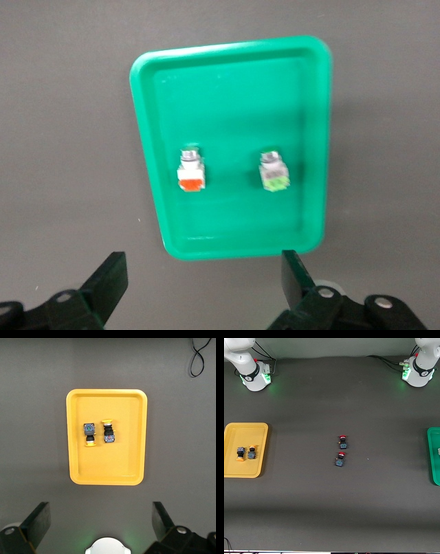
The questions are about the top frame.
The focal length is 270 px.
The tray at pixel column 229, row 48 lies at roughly 34.1 centimetres from the camera.
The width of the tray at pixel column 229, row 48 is 26.7 centimetres.
